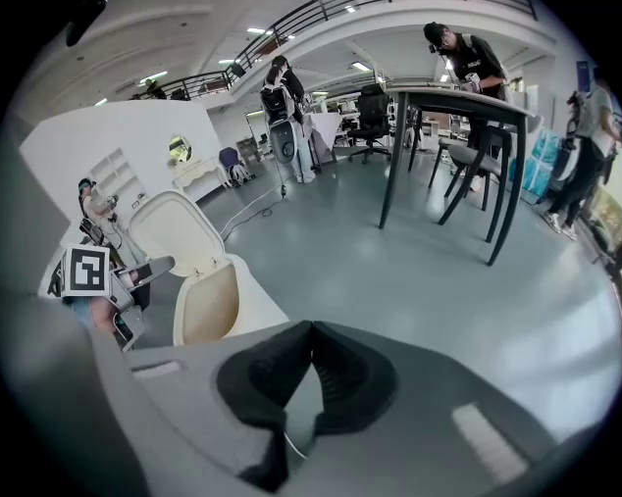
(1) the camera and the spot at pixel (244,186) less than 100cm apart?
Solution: no
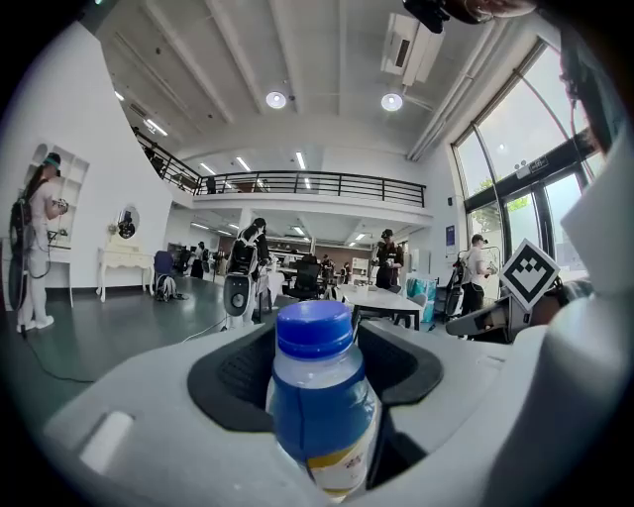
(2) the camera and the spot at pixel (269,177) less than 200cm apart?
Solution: no
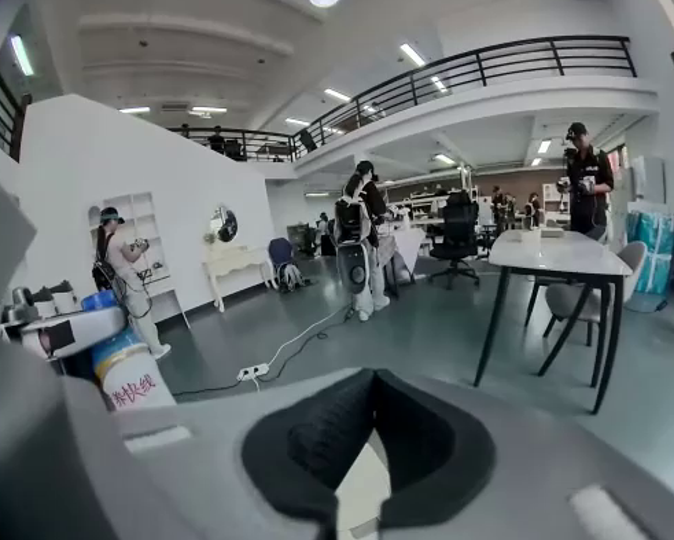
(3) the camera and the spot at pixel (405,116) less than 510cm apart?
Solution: yes
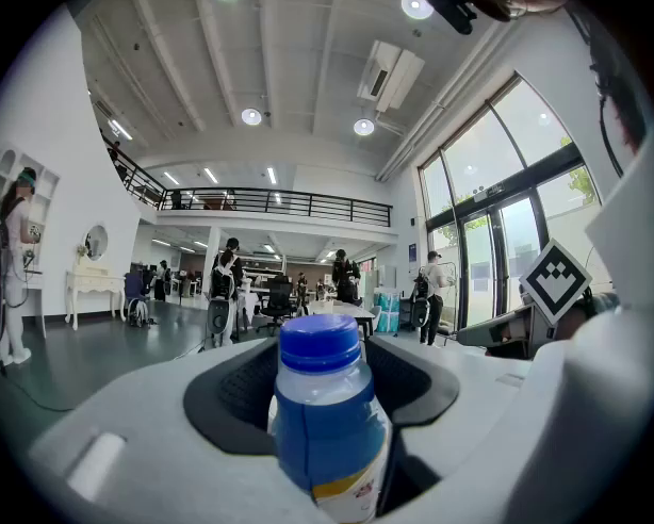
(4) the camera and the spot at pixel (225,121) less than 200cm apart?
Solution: no
